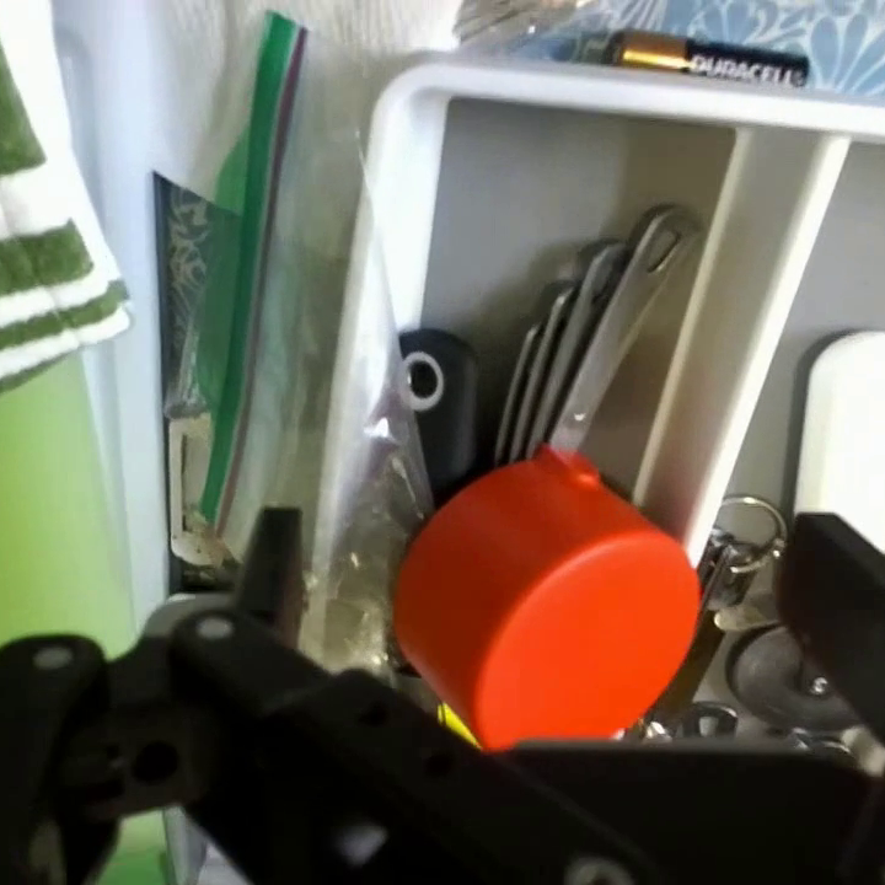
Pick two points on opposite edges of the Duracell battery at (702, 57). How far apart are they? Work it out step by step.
Physical size ≈ 5.2 cm
Edges: (609, 46), (807, 71)
Size in pixels = sqrt((807 - 609)^2 + (71 - 46)^2) = 200 px
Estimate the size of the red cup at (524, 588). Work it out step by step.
Physical size ≈ 9.6 cm
Edges: (443, 507), (646, 710)
Size in pixels = sqrt((646 - 443)^2 + (710 - 507)^2) = 287 px
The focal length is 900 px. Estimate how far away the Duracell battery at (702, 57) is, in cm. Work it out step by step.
Depth = focal length * physical size / size in pixels = 900 * 5.2 / 200 = 23.4 cm
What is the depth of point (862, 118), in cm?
21.2
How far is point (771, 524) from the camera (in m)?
0.313
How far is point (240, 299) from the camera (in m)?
0.277
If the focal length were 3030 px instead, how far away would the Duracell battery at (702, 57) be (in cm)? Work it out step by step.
Depth = focal length * physical size / size in pixels = 3030 * 5.2 / 200 = 78.8 cm
